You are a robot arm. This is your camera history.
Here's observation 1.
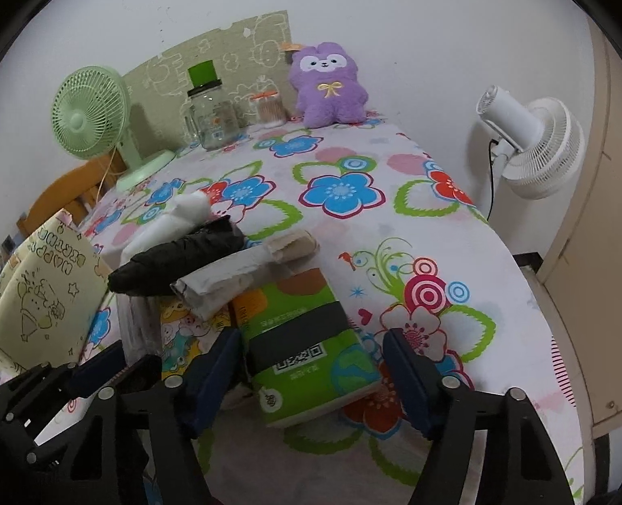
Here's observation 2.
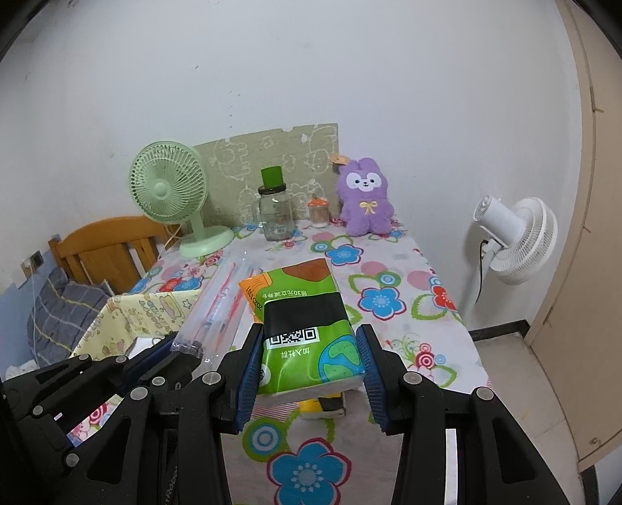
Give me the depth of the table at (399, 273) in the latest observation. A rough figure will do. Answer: 0.46m.
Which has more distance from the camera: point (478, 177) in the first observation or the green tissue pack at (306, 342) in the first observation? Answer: Point (478, 177) in the first observation.
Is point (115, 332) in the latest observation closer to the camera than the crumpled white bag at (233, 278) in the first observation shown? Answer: Nope.
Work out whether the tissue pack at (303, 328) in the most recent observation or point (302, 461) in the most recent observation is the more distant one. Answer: Point (302, 461) in the most recent observation.
